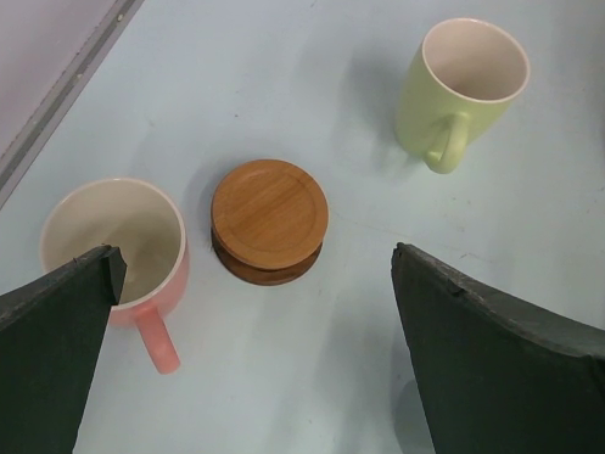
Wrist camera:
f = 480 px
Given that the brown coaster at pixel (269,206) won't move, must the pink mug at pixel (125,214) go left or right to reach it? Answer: Right.
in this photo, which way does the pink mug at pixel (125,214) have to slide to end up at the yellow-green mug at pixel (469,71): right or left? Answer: Right.
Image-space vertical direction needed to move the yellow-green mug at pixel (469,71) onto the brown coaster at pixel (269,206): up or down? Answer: Down.
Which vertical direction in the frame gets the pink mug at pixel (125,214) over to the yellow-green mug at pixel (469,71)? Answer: Up.
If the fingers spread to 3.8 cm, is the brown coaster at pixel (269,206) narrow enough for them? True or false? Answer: False.
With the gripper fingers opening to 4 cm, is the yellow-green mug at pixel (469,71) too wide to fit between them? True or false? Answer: True.
